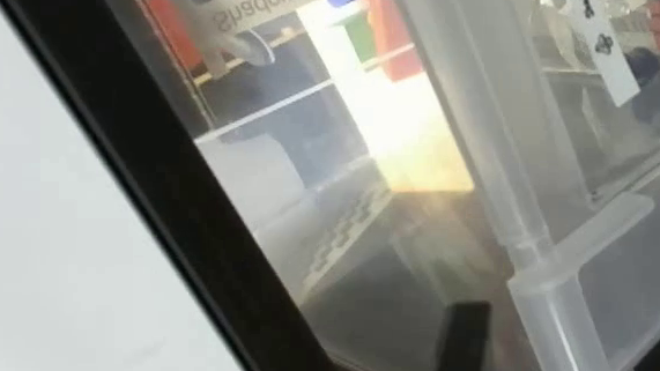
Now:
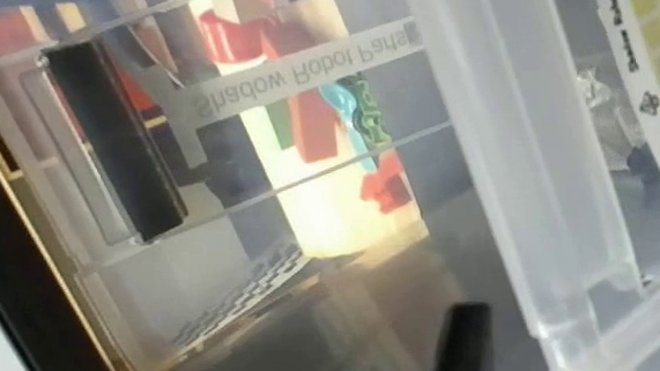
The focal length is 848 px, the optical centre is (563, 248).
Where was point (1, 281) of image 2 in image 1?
[132, 163]
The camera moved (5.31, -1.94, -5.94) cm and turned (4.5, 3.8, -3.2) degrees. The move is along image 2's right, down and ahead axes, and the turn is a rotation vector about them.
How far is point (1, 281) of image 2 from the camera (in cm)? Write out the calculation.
Match in image 1: (132, 163)
Lens distortion: small
With the camera's turn undone = (132, 163) rotated by (-4.5, -3.8, 3.2) degrees = (65, 202)
Parallax in y = 202 - 281 = -79 px
Pixels from centre = 202 - 248 = -46 px
Depth = (focal length * move down - pixels from centre * move ahead) / parallax = (848 * (-1.94) - (-46) * (-5.94)) / (-79) = (-1645.12 - 273.24) / (-79) = -1918.36 / (-79) = 24.3 cm
